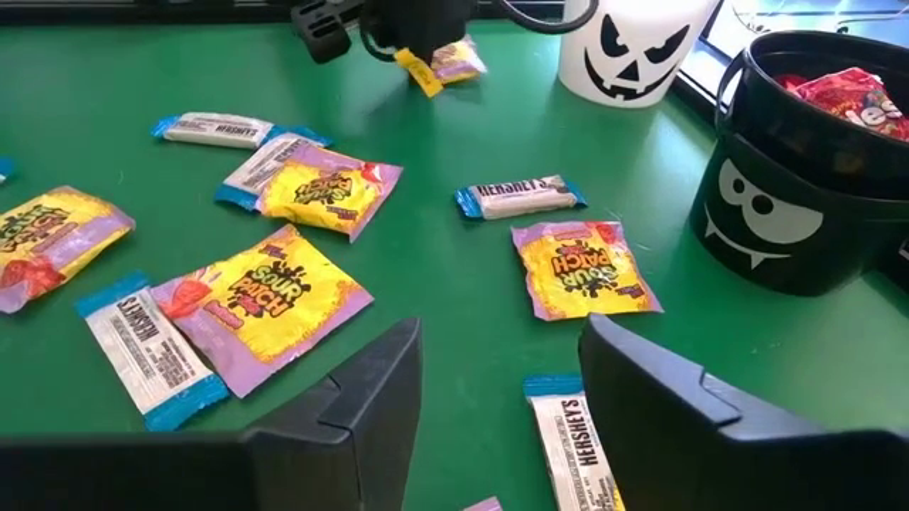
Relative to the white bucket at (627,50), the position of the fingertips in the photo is lower.
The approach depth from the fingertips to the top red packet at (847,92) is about 18.1 centimetres.
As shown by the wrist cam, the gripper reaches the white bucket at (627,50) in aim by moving up.
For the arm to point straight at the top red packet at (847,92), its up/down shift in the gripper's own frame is 5.2 centimetres up.
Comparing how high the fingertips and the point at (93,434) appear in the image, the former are higher.
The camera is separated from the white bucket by 40.4 centimetres.
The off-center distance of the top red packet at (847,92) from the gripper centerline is 20.6 centimetres right.
